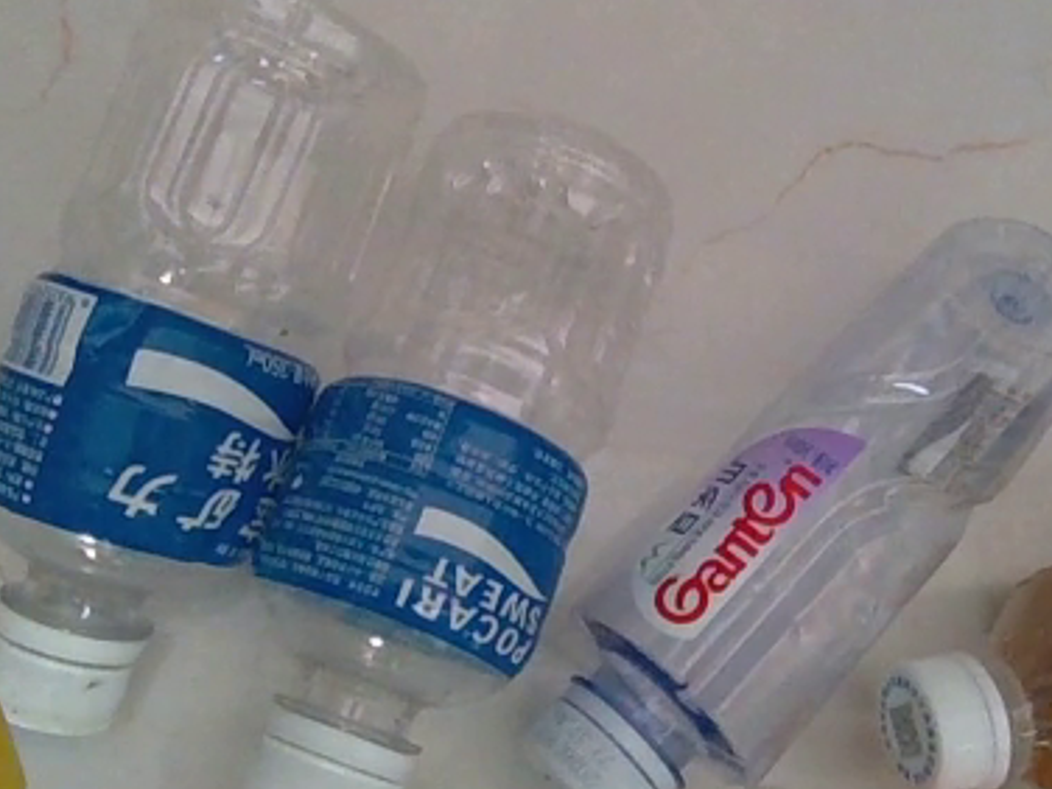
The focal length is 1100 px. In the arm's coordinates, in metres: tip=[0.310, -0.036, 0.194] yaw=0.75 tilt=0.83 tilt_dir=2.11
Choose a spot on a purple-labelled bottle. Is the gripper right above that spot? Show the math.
Purple-labelled bottle: at (826, 510)
Spot straight below the gripper: (417, 751)
Gap right in the picture ≈ 0.086 m
Gap up in the picture ≈ 0.048 m
Picture right, in the arm's axes = (cos(yaw), sin(yaw)) = (cos(0.75), sin(0.75)) = (0.732, 0.682)
Picture up, in the arm's axes = (-sin(yaw), cos(yaw)) = (-0.682, 0.732)
Move = gap right * picture right + gap up * picture up = 0.086 * (0.732, 0.682) + 0.048 * (-0.682, 0.732) = (0.030, 0.094) m
Goal = tip + move = (0.310, -0.036) + (0.030, 0.094) = (0.340, 0.058) m
Length of the move = sqrt(0.030^2 + 0.094^2) = 0.099 m
Lined up (within 0.02 m)? 0.099 >= 0.02, so no
